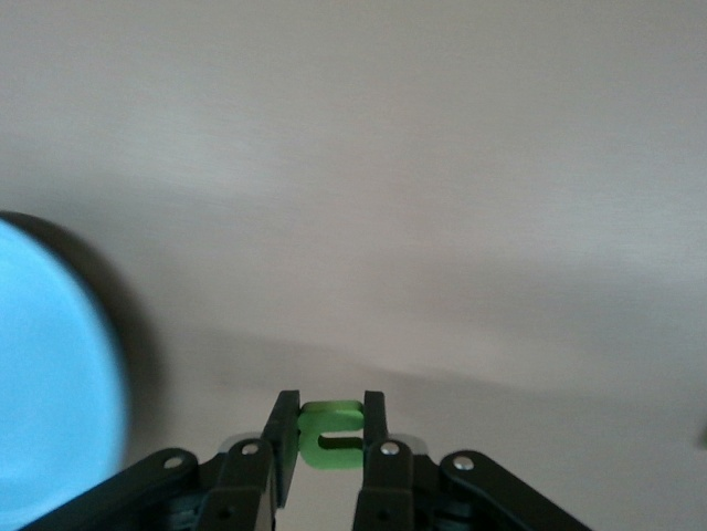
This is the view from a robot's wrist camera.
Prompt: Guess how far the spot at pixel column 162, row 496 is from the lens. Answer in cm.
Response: 10.1

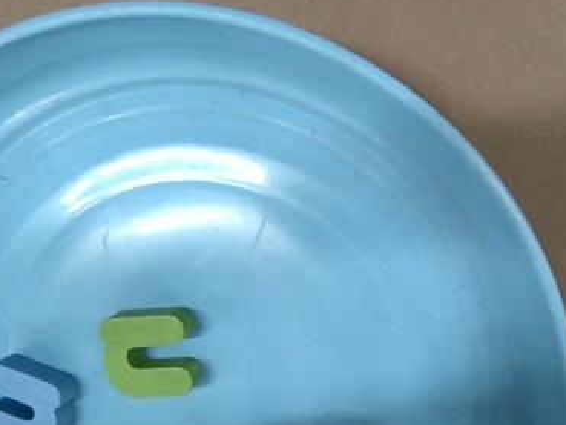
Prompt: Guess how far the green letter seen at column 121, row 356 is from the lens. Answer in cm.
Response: 16.3

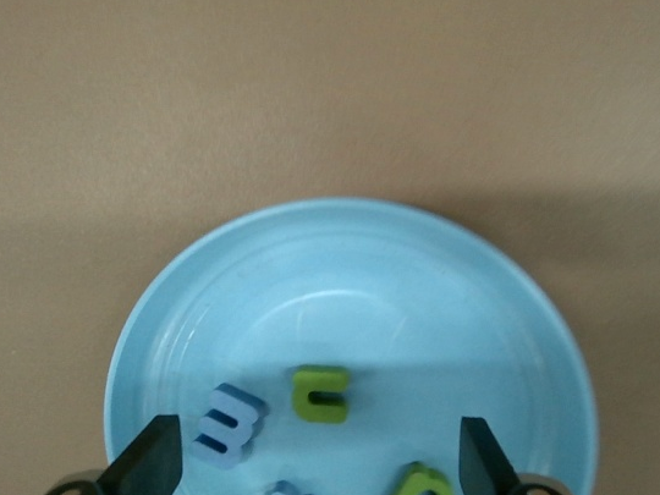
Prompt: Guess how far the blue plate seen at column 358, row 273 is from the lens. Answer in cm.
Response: 20.1

